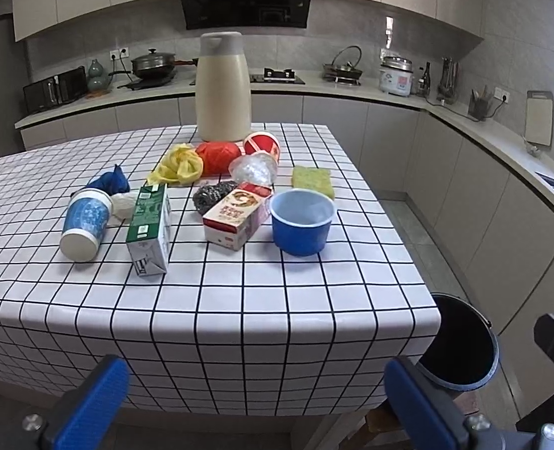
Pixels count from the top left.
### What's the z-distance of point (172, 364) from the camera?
Looks like 0.29 metres.

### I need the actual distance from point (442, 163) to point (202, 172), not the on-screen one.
Estimated: 1.69 metres.

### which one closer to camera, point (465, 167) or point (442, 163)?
Pretty sure it's point (465, 167).

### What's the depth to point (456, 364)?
Looks like 0.59 metres.

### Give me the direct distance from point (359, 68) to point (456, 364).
~2.25 metres

